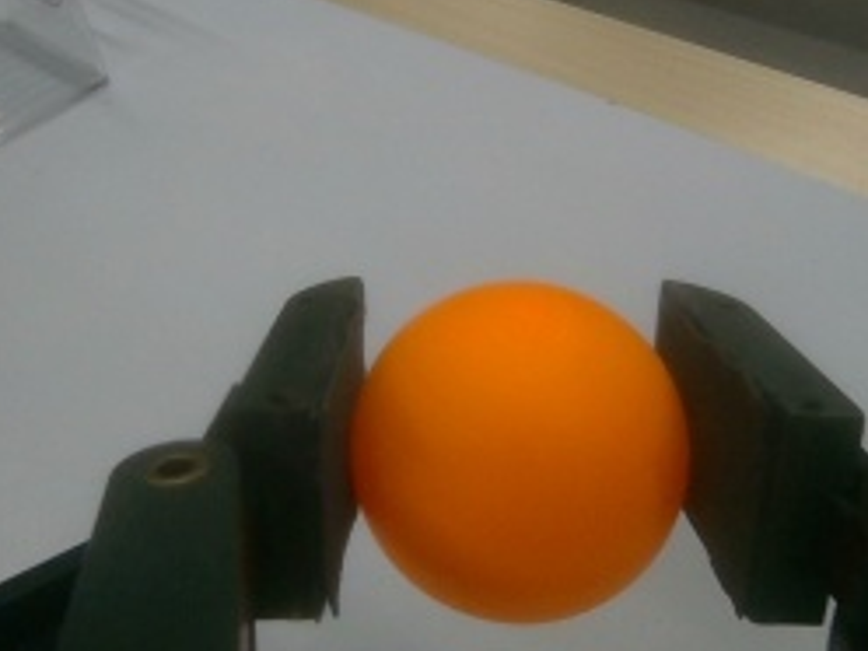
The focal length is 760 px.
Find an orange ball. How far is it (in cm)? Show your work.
Location: (519, 421)
Endpoints: (401, 333), (639, 570)
Span in pixels = sqrt((639 - 401)^2 + (570 - 333)^2) = 336 px
Actual span ≈ 3.5 cm
Distance from the camera = focal length * actual span / span in pixels = 760 * 3.5 / 336 = 7.9 cm
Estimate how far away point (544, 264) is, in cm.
25.2
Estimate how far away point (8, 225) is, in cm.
27.1
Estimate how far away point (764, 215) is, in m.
0.264
